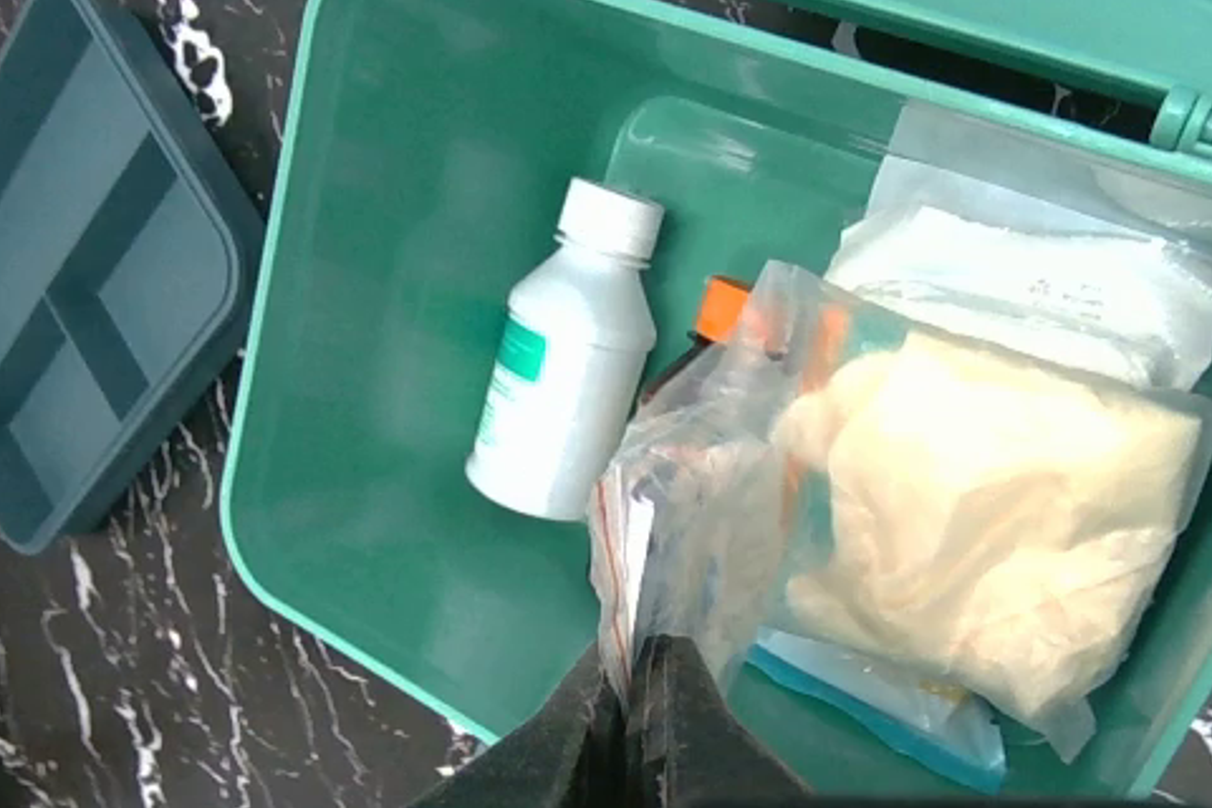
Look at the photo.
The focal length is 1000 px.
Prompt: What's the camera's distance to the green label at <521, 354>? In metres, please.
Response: Somewhere near 0.293 metres.

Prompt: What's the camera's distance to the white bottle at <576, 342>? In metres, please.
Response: Somewhere near 0.286 metres.

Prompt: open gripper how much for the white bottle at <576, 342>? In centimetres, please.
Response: Probably around 4.2 centimetres.

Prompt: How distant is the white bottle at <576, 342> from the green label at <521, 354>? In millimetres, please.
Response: approx 19 millimetres

